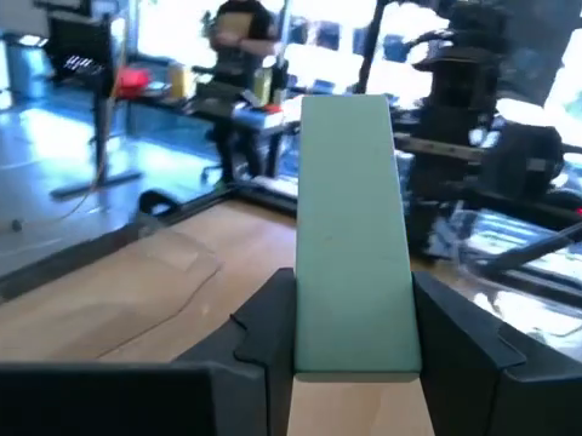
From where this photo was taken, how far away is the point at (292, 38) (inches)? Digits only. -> 131.2
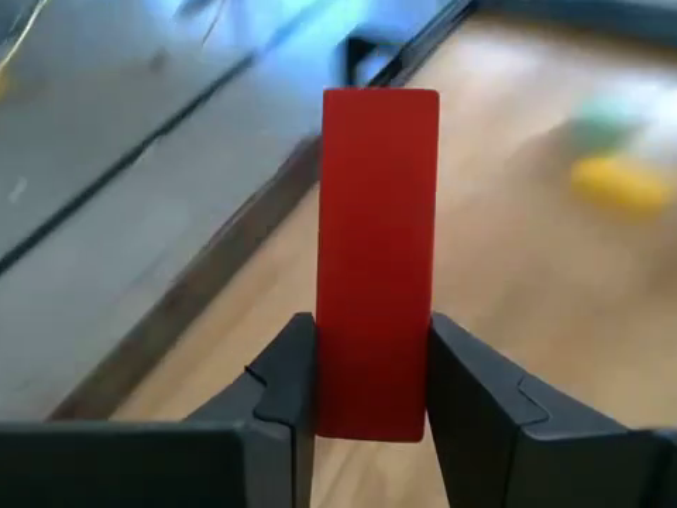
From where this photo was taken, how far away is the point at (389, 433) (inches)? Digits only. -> 3.7
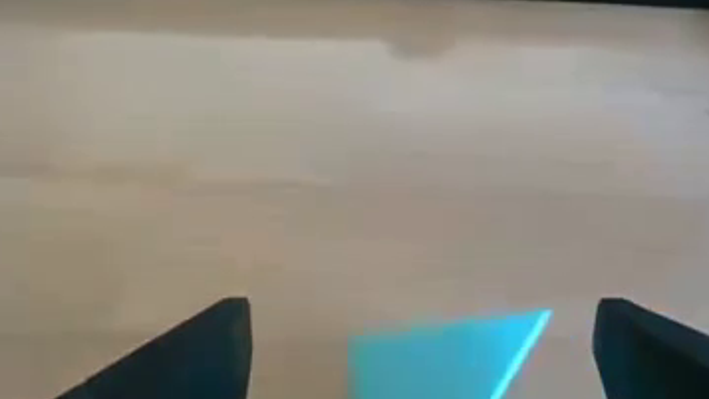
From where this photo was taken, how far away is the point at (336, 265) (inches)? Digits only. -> 6.6
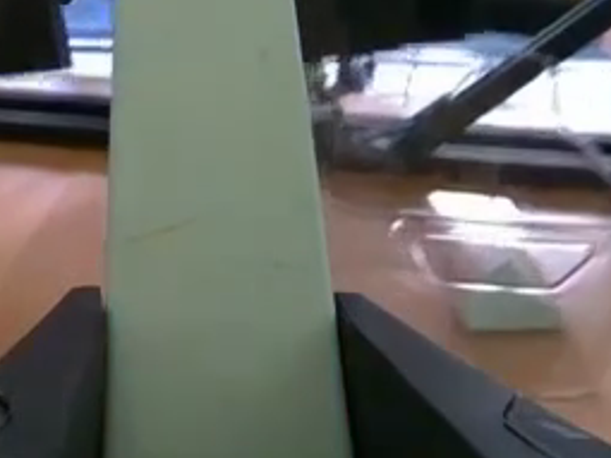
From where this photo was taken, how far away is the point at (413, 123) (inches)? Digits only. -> 25.6
